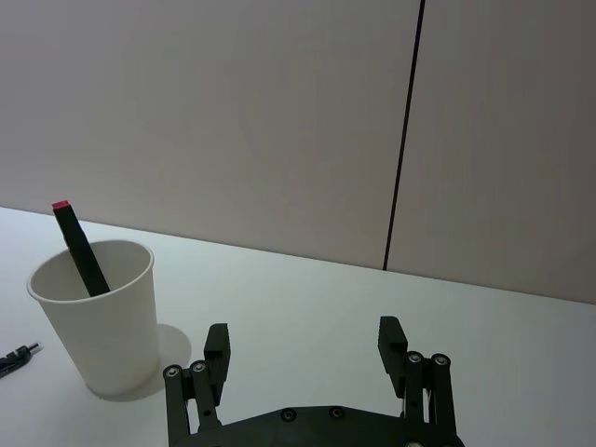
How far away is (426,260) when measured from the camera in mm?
459

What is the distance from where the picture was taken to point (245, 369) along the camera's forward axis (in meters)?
0.338

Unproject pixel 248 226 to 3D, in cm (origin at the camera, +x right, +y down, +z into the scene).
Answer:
(-6.6, 0.4, 51.1)

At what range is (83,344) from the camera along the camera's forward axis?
269 mm

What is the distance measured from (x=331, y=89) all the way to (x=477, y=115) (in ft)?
0.497

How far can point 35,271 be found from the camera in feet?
0.912

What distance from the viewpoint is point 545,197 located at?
1.262ft

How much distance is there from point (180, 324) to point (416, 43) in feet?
1.228

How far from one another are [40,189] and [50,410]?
41.2 centimetres

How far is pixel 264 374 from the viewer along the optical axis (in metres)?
0.333

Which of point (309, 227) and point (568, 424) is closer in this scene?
point (568, 424)

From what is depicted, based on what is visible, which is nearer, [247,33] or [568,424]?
[568,424]

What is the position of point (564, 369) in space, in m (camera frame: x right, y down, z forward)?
(0.255, 0.138, 0.345)

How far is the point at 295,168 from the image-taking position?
45.3cm

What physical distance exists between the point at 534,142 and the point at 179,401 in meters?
0.393

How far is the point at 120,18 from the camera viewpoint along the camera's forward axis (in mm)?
426
